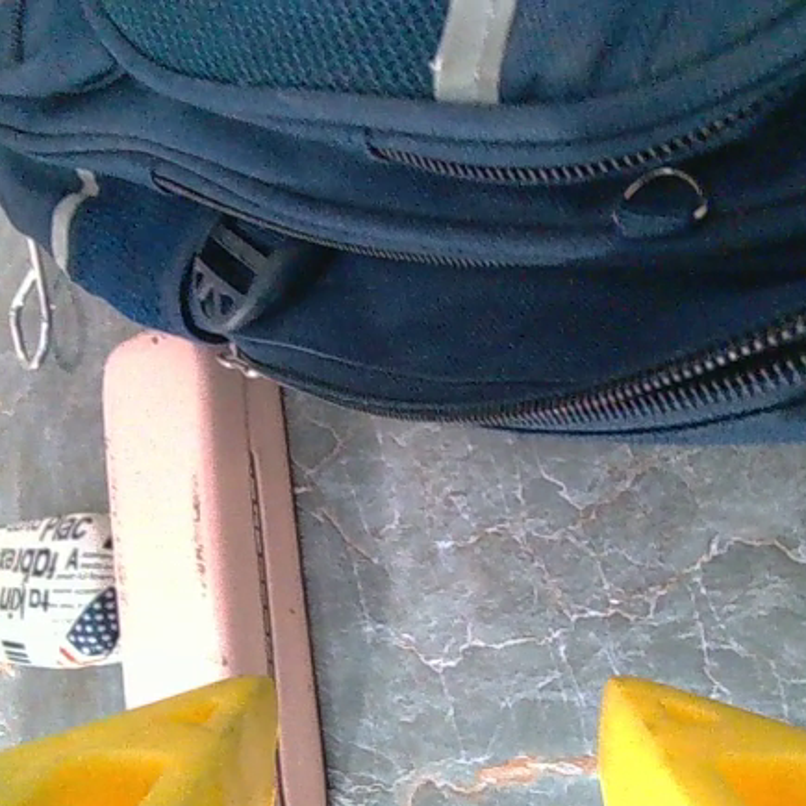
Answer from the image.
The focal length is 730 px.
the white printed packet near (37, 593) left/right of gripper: Left.
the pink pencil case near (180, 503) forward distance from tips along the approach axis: 11.6 cm.
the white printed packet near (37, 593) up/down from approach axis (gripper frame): 10.2 cm down.
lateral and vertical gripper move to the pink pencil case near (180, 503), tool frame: 7.7 cm left and 3.9 cm down.
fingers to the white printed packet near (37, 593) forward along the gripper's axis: 15.4 cm.
